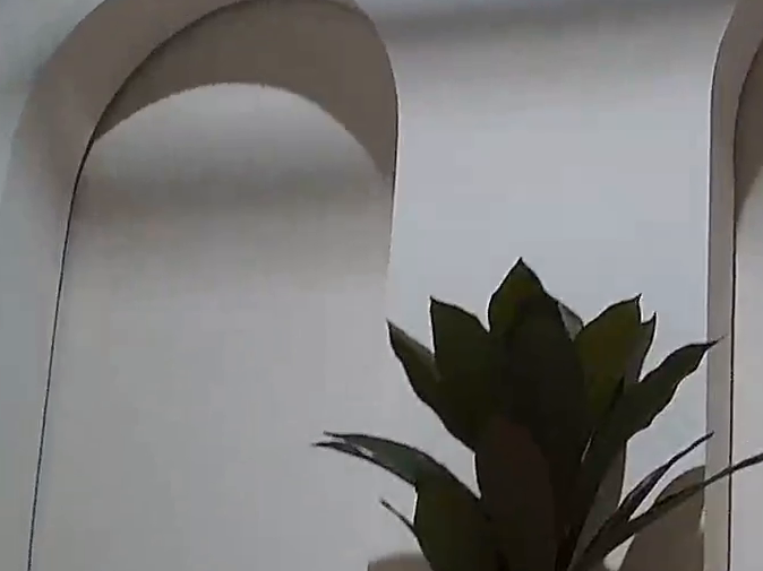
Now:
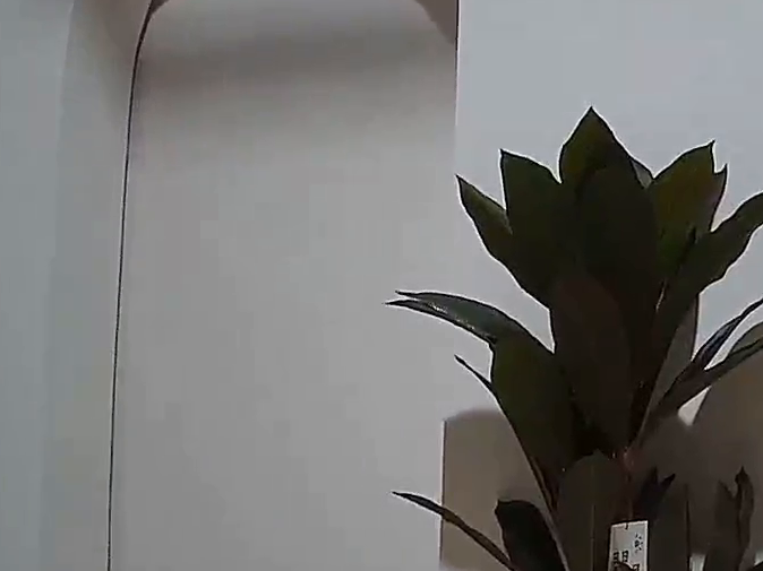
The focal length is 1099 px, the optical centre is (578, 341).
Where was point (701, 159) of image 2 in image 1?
[629, 310]
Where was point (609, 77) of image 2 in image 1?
[539, 227]
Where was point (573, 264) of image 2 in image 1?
[500, 411]
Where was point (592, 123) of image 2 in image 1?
[521, 273]
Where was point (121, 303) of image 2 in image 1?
[45, 431]
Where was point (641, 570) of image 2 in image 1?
out of view
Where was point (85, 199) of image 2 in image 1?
[15, 325]
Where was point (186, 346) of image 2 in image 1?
[109, 477]
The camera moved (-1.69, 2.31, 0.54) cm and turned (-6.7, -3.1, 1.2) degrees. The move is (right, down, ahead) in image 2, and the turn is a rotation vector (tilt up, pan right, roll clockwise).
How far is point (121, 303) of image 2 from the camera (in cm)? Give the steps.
Match in image 1: (45, 431)
Lens distortion: too large to triangulate
Estimated depth ≈ 207.9 cm
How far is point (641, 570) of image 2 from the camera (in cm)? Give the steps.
Match in image 1: out of view, so can't triangulate
Estimated depth ≈ 139.1 cm
